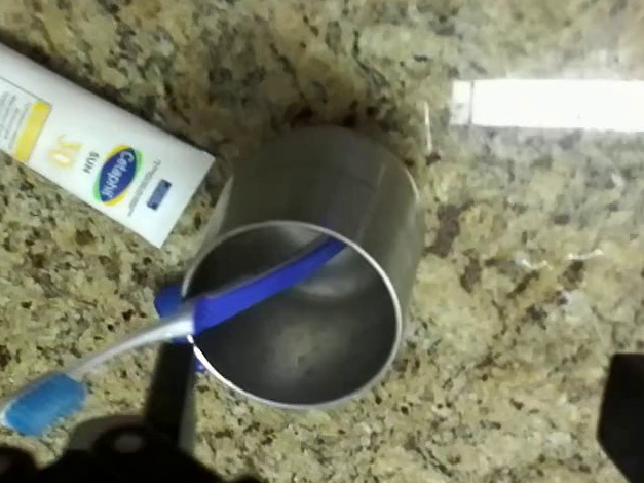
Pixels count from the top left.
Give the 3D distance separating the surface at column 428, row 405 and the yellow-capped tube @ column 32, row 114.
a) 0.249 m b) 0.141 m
a)
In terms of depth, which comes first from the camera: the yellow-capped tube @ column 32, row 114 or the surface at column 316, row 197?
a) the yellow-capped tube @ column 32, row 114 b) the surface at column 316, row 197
b)
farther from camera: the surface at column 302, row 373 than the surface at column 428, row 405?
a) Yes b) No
b)
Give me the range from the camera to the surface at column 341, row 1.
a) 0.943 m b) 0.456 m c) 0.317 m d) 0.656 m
c)
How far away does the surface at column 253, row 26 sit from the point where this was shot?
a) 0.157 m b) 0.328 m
b)
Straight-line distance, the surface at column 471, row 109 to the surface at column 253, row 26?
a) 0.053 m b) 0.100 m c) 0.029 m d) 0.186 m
b)
